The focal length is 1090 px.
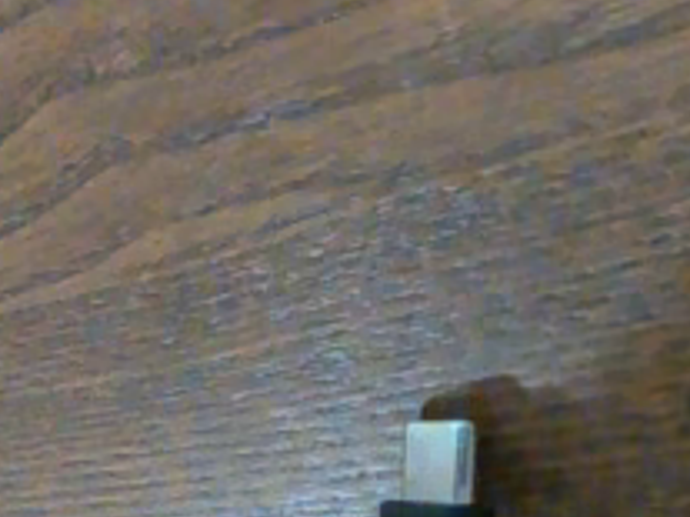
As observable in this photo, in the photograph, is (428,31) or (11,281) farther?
(11,281)

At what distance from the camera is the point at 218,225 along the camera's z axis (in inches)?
4.35

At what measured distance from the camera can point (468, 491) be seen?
0.299 feet

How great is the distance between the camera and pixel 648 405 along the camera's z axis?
87 mm

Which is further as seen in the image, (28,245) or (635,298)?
(28,245)

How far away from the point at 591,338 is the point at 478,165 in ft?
0.057

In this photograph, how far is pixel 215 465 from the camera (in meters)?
0.120

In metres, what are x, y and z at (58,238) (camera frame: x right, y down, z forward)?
(-0.031, -0.002, 0.125)

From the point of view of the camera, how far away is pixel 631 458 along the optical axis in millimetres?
90

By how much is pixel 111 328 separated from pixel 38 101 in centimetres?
2.5

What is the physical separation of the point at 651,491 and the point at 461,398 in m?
0.019

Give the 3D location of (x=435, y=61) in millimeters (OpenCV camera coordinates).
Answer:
(8, -16, 91)

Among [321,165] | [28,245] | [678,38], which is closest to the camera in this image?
[678,38]

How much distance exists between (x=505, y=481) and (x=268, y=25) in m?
0.047

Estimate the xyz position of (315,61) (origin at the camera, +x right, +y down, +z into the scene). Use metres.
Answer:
(-0.002, -0.017, 0.098)

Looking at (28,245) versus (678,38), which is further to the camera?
(28,245)

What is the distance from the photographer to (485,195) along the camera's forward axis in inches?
3.62

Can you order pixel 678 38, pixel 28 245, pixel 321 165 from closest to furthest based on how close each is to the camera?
pixel 678 38 < pixel 321 165 < pixel 28 245

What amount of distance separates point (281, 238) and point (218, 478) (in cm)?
3.1

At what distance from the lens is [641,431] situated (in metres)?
0.089

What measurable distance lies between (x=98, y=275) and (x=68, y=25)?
26mm

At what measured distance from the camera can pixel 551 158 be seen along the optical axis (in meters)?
0.087

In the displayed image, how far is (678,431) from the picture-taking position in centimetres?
8.7
